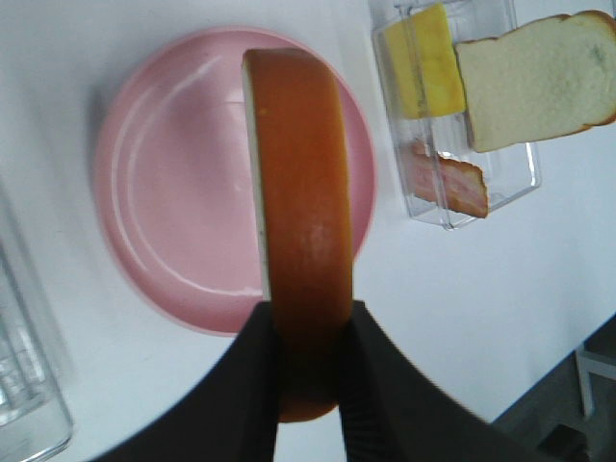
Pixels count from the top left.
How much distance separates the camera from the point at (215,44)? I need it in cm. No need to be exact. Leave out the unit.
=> 32
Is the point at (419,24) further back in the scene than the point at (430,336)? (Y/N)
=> N
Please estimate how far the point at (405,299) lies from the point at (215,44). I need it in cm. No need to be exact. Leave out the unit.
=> 28
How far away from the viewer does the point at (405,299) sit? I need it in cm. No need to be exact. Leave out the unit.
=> 44
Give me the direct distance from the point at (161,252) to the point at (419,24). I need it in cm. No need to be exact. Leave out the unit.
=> 25
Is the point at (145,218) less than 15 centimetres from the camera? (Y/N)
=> N
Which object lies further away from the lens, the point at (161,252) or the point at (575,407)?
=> point at (575,407)
